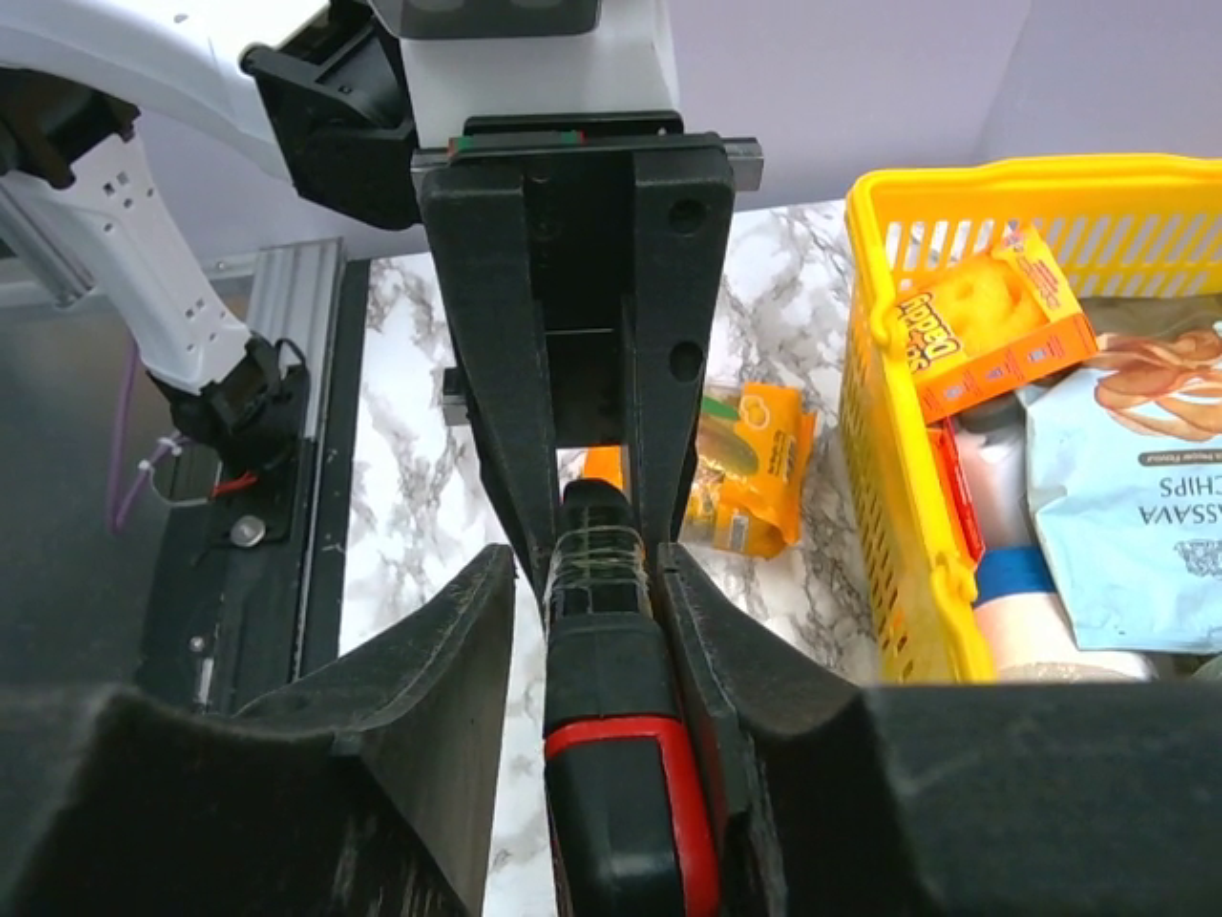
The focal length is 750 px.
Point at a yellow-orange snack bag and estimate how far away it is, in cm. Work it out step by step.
Position in the image: (753, 434)
Endpoints: (737, 553), (763, 385)
Apparent size = √((763 - 737)² + (553 - 385)²) = 170 px
Actual size ≈ 13.9 cm
Distance from the camera = focal length · actual size / apparent size = 750 · 13.9 / 170 = 61.3 cm
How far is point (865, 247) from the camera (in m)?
0.463
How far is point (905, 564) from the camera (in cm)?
45.3
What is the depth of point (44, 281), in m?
0.781
